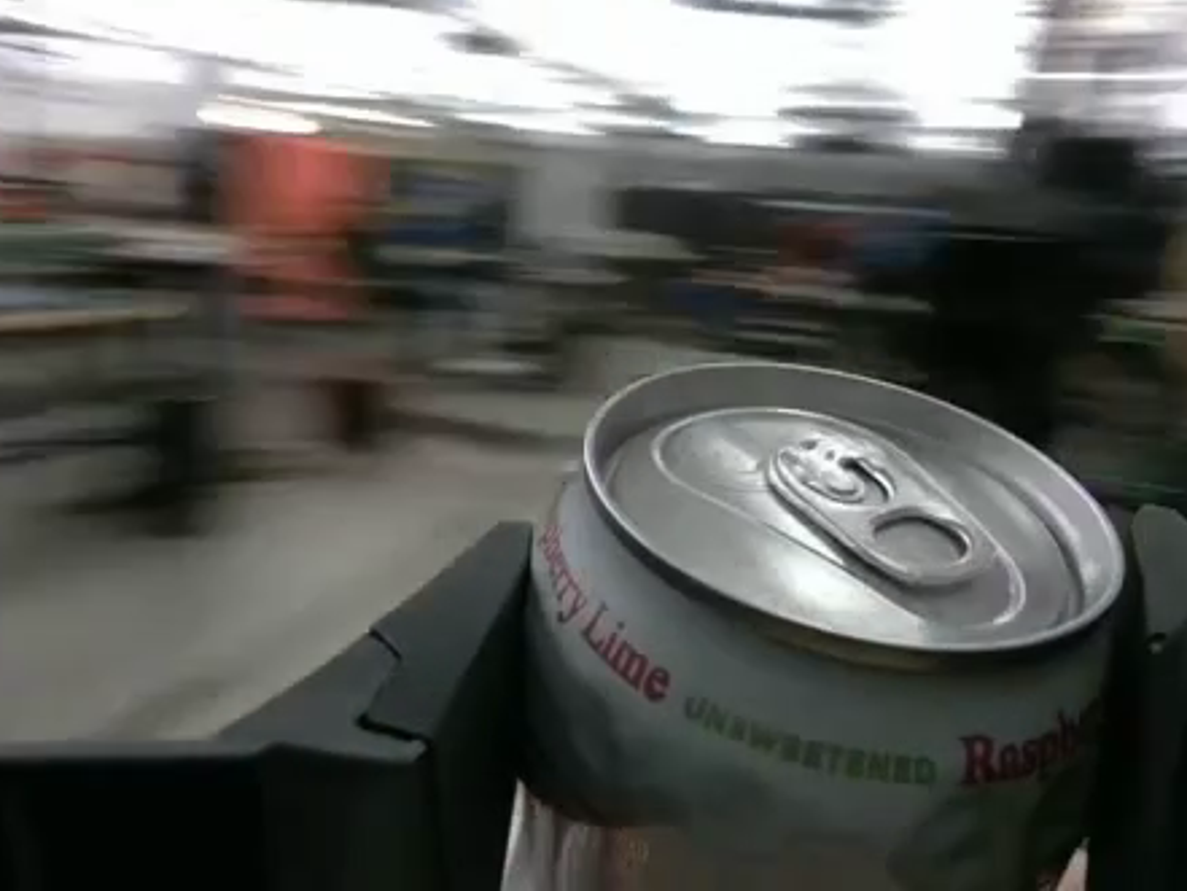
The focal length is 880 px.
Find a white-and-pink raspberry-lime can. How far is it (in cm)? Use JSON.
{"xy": [824, 625], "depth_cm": 8.1}
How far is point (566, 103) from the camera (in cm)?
523.7
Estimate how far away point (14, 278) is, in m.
3.368
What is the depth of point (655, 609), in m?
0.085
